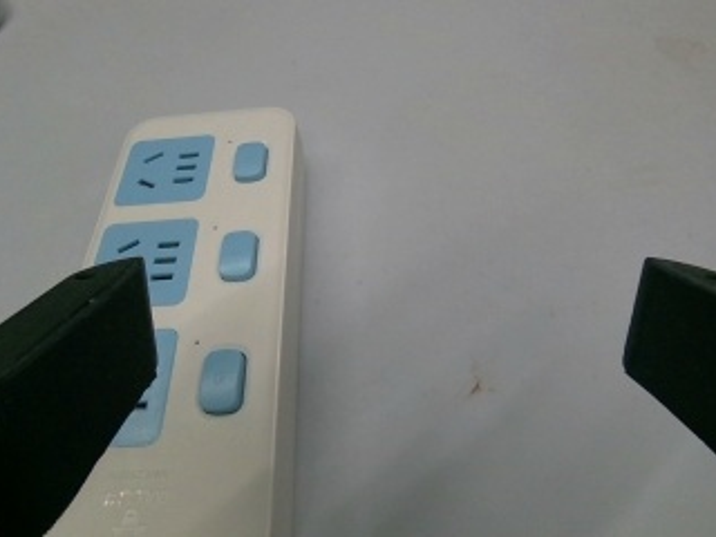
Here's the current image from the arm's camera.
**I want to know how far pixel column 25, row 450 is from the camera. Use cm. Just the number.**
6.1

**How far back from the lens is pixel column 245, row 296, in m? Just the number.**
0.149

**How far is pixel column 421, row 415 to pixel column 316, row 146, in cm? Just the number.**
12.8

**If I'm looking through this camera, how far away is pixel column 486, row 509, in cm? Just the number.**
13.9

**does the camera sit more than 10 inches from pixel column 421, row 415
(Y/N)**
N

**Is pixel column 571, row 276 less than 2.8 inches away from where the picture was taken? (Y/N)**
N

